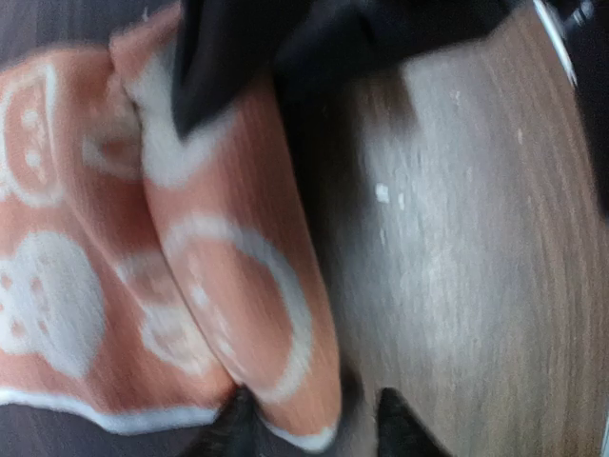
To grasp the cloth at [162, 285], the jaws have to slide left.
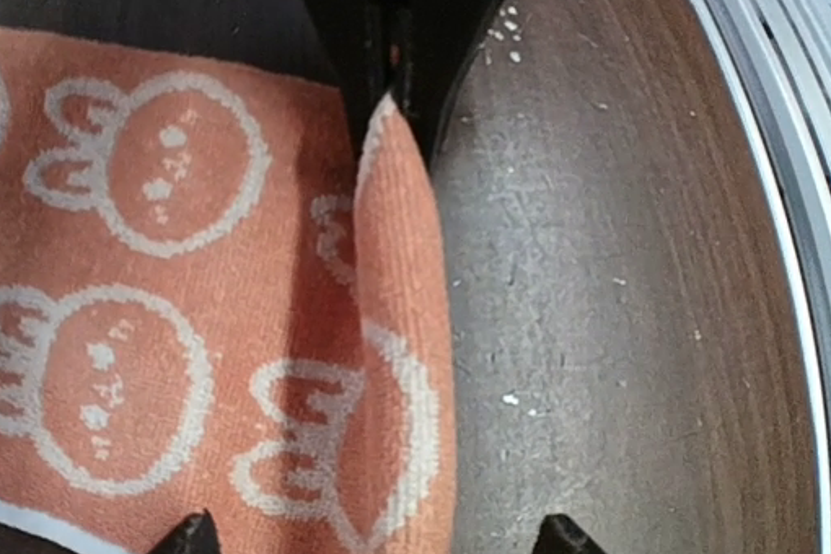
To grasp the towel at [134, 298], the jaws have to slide left.
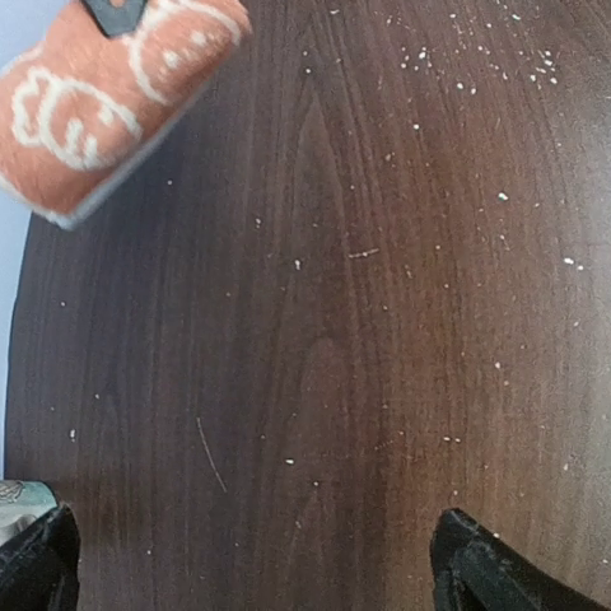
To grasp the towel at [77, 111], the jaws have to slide left.
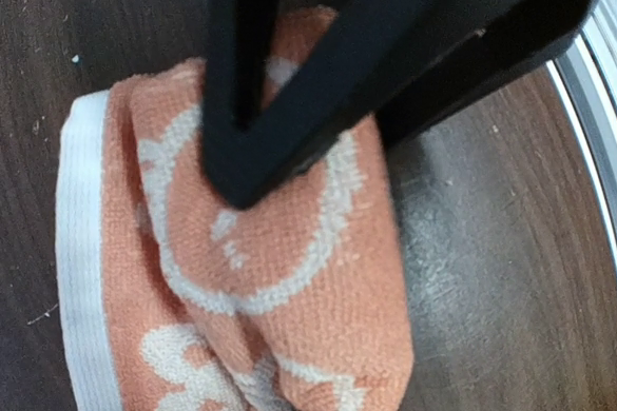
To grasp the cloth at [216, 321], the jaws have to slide left.
